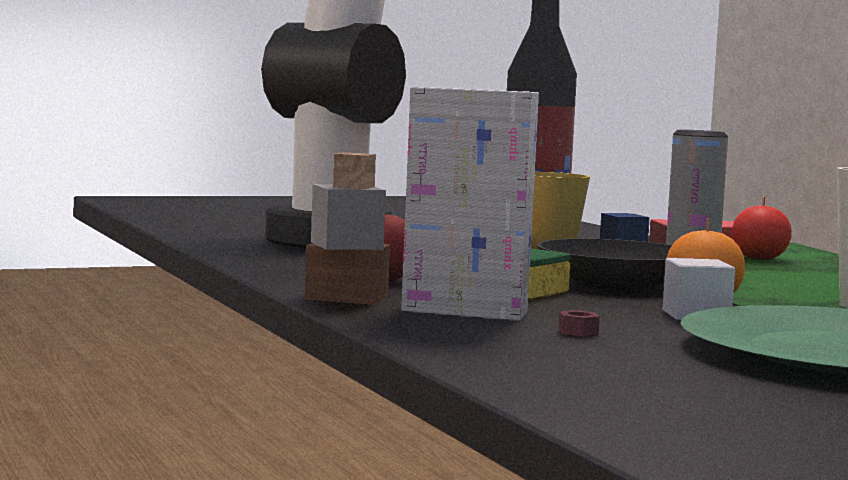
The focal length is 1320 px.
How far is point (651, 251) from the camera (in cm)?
122.1
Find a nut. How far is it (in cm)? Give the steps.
Pixel: (579, 323)
Endpoints: (559, 322), (598, 324)
Span in pixels = sqrt((598 - 559)^2 + (324 - 322)^2) = 39 px
Actual span ≈ 2.7 cm
Depth = focal length * actual span / span in pixels = 1320 * 2.7 / 39 = 91.4 cm
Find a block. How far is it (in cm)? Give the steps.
Pixel: (347, 275)
Endpoints: (305, 273), (388, 274)
Span in pixels = sqrt((388 - 305)^2 + (274 - 273)^2) = 83 px
Actual span ≈ 6.5 cm
Depth = focal length * actual span / span in pixels = 1320 * 6.5 / 83 = 103.4 cm
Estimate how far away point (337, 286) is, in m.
1.012
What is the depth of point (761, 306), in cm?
98.7
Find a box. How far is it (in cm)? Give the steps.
Pixel: (469, 202)
Endpoints: (463, 316), (474, 89)
Span in pixels = sqrt((474 - 463)^2 + (316 - 89)^2) = 227 px
Actual span ≈ 16.7 cm
Depth = focal length * actual span / span in pixels = 1320 * 16.7 / 227 = 97.1 cm
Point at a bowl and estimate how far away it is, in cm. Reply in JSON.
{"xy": [613, 268], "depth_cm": 110.6}
